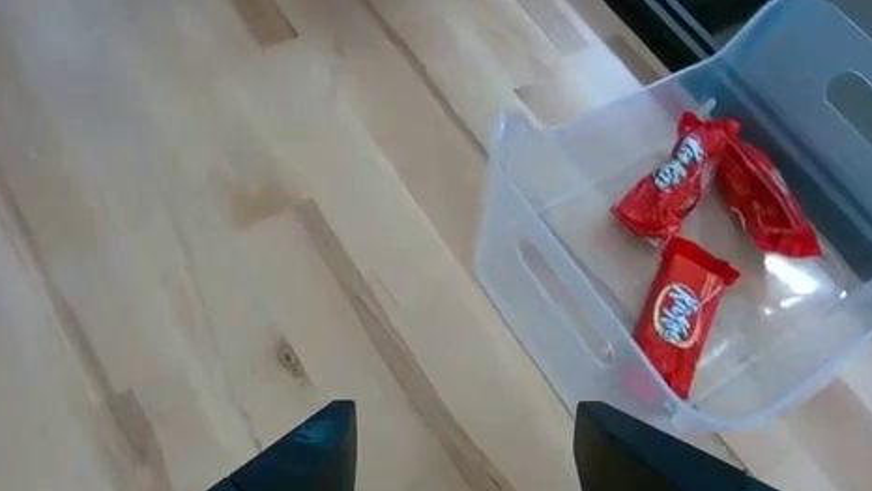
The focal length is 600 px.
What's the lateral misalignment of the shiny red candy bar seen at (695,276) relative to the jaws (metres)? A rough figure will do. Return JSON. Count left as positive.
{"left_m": -0.11}
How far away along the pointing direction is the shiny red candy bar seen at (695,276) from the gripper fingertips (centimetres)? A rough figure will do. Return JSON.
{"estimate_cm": 18}
